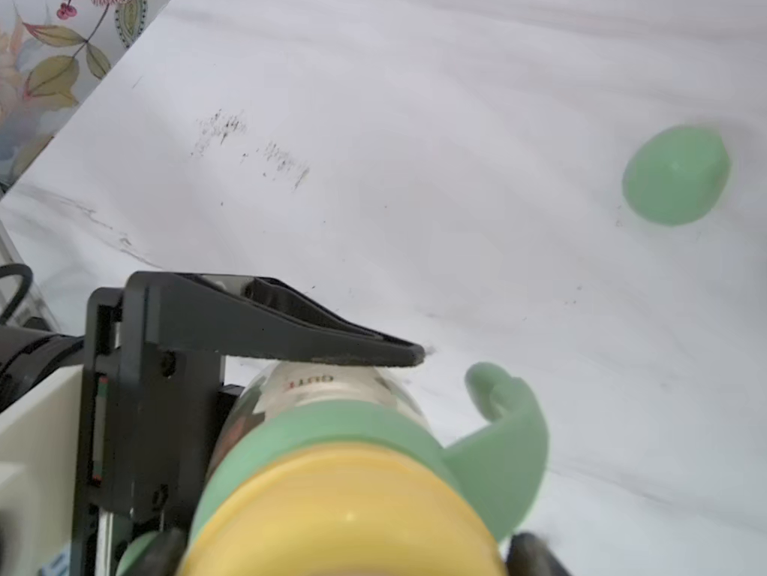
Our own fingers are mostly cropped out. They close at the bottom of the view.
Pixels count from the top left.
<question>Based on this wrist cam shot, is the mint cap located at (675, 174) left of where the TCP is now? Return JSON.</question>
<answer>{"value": false}</answer>
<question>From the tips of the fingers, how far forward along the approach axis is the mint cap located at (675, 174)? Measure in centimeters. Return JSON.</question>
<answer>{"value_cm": 25.2}</answer>
